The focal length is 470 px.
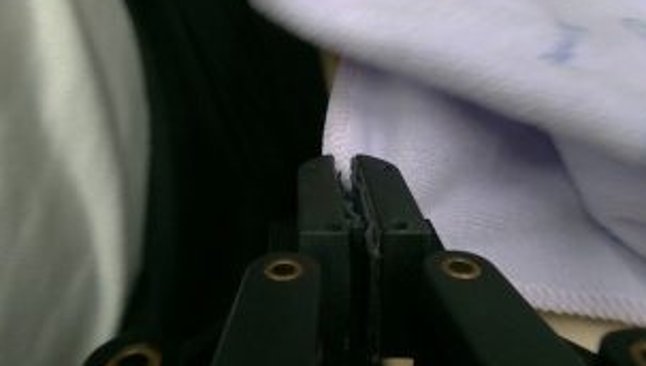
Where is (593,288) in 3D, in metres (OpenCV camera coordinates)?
(0.064, 0.025, 0.113)

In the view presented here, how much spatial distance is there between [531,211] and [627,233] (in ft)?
0.069

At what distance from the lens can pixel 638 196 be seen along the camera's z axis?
0.340 feet

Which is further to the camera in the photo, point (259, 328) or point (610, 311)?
point (610, 311)

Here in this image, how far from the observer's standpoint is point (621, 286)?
11.3 centimetres

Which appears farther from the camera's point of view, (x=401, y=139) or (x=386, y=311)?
(x=401, y=139)

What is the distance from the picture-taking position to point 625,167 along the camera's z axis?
104mm

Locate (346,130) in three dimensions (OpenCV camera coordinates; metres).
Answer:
(0.006, -0.013, 0.112)

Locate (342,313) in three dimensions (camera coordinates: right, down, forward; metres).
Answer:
(0.003, 0.021, 0.077)

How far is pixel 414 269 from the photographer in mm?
77

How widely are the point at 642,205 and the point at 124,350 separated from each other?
0.348 ft

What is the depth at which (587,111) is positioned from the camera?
98 mm

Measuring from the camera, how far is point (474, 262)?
0.234 feet

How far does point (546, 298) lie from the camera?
113 millimetres

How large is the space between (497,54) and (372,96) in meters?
0.032

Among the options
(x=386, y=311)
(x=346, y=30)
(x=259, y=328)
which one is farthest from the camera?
(x=346, y=30)

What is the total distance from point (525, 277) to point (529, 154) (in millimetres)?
31

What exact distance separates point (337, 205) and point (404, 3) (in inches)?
1.97

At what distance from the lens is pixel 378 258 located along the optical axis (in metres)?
0.078

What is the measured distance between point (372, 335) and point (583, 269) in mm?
66

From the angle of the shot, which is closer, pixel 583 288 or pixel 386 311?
pixel 386 311

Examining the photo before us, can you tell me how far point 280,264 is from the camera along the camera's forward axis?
70 mm

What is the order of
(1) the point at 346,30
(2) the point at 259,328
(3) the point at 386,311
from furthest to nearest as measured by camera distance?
(1) the point at 346,30, (3) the point at 386,311, (2) the point at 259,328
